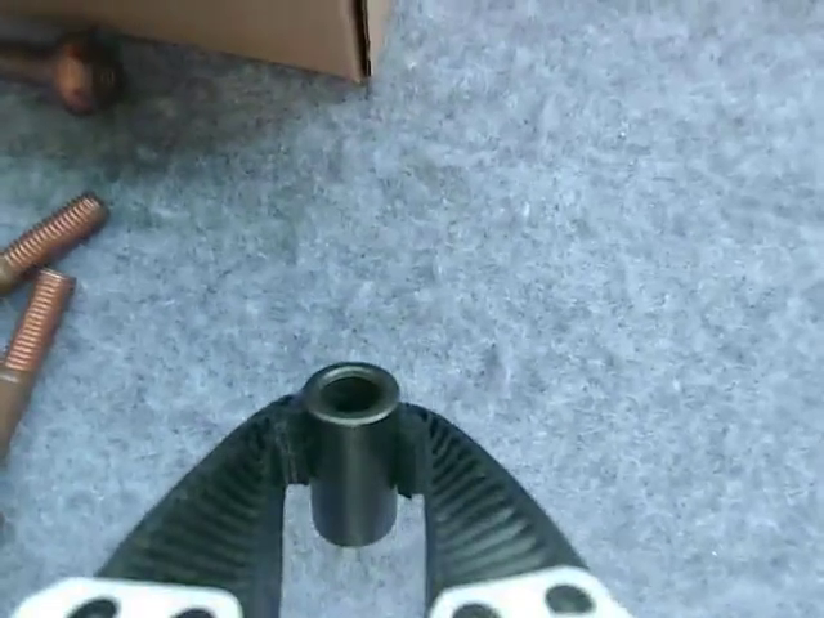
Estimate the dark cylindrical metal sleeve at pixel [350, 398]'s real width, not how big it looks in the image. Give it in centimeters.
1.6 centimeters
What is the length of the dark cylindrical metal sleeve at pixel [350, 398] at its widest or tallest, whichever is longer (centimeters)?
3.9 centimeters
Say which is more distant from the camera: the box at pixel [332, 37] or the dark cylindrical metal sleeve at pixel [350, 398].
The box
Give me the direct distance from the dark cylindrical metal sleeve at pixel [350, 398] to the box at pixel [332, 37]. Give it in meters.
0.088 meters
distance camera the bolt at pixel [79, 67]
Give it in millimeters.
151 millimeters
